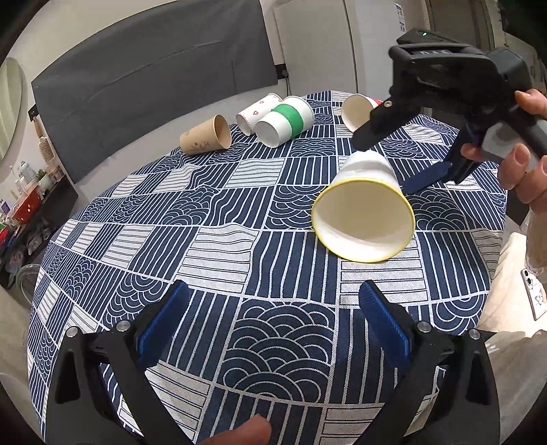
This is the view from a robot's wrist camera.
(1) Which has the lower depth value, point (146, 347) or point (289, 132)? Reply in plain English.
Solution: Point (146, 347), by the look of it.
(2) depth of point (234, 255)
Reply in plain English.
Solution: Roughly 7.5 in.
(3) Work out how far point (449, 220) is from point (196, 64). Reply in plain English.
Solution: ~41.0 in
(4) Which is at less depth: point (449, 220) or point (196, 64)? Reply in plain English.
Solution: Point (449, 220) is nearer.
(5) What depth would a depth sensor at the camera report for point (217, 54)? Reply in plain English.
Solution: 28.5 in or so.
